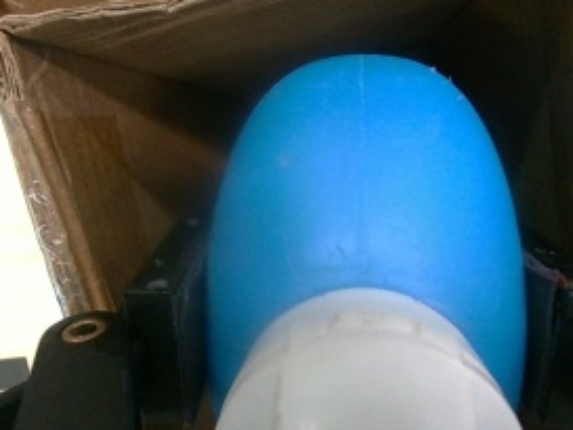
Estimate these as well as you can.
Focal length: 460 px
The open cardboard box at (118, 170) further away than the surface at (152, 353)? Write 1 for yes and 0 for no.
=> 1
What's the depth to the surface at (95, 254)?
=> Roughly 8.6 centimetres.
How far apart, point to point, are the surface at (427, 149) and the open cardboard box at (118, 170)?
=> Roughly 6.5 centimetres.
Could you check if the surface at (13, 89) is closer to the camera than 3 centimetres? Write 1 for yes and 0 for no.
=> 0
